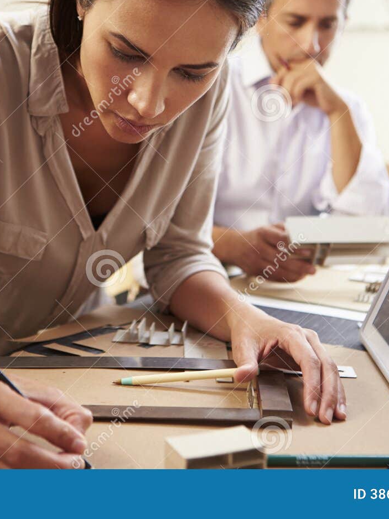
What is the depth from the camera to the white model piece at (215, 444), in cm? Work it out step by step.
Opposite edges: (164, 449), (265, 447)
Physical size parallel to the image plane ≈ 10.4 cm
Size in the image = √((265 - 164)² + (449 - 447)²) = 101 px
Focal length ≈ 720 px
Distance = focal length × physical size / size in the image = 720 × 10.4 / 101 = 74.1 cm
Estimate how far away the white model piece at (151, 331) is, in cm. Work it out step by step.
Opposite edges: (117, 330), (185, 337)
Physical size parallel to the image plane ≈ 11.2 cm
Size in the image = √((185 - 117)² + (337 - 330)²) = 68 px
Distance = focal length × physical size / size in the image = 720 × 11.2 / 68 = 118.6 cm
